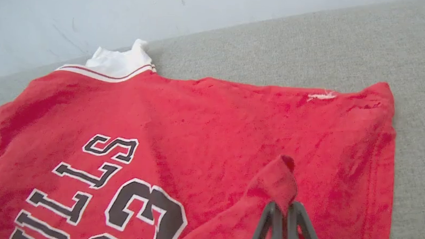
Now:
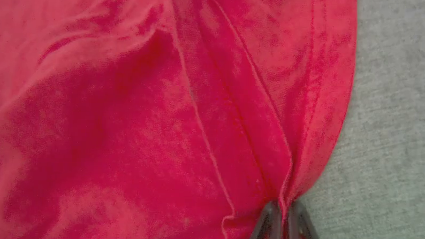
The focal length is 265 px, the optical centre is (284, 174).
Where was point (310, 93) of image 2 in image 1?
[368, 234]
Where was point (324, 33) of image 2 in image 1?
[374, 203]
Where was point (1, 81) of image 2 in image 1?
[197, 197]
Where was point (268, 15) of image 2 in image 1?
[349, 188]
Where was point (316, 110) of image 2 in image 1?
out of view
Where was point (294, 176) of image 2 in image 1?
out of view
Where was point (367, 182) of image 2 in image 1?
out of view
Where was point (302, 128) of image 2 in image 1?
out of view
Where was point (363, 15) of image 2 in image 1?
[401, 193]
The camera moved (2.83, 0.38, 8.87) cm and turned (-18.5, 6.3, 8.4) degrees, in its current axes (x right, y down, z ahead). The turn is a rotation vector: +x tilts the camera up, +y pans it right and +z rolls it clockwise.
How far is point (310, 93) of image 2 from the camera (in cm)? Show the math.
Match in image 1: (368, 234)
Lens distortion: small
Corrected for the turn = (368, 234) rotated by (18.5, -6.3, -8.4) degrees = (337, 137)
Parallax in y = 137 − 93 = 44 px
Pixels from centre = 137 − 174 = -37 px
Depth = (focal length × move down − pixels from centre × move ahead) ÷ parallax = (265 × 0.38 − (-37) × 8.87) ÷ 44 = (100.7 − (-328.19)) ÷ 44 = 428.89 ÷ 44 = 9.7 cm
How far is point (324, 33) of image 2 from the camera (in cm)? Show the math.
Match in image 1: (374, 203)
Lens distortion: small
Corrected for the turn = (374, 203) rotated by (18.5, -6.3, -8.4) degrees = (341, 106)
Parallax in y = 106 − 33 = 73 px
Pixels from centre = 106 − 174 = -68 px
Depth = (focal length × move down − pixels from centre × move ahead) ÷ parallax = (265 × 0.38 − (-68) × 8.87) ÷ 73 = (100.7 − (-603.16)) ÷ 73 = 703.86 ÷ 73 = 9.6 cm
